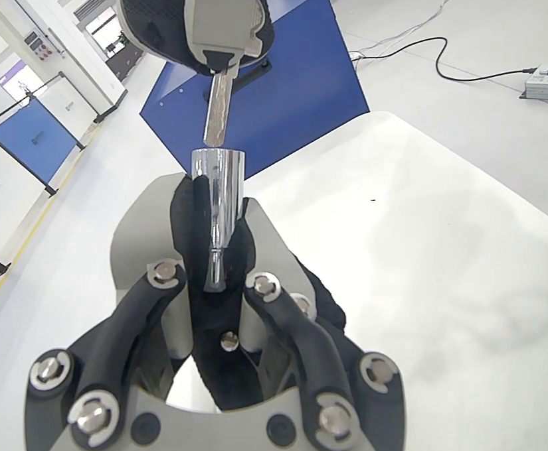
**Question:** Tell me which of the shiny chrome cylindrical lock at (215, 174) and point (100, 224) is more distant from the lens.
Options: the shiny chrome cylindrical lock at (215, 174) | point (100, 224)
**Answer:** point (100, 224)

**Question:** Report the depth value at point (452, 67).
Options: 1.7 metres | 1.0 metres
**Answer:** 1.7 metres

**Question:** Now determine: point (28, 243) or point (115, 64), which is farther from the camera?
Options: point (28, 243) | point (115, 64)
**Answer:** point (115, 64)

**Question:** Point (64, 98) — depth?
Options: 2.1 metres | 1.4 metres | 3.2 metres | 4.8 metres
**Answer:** 4.8 metres

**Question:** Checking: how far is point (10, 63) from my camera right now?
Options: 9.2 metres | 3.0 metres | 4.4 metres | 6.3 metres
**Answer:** 4.4 metres

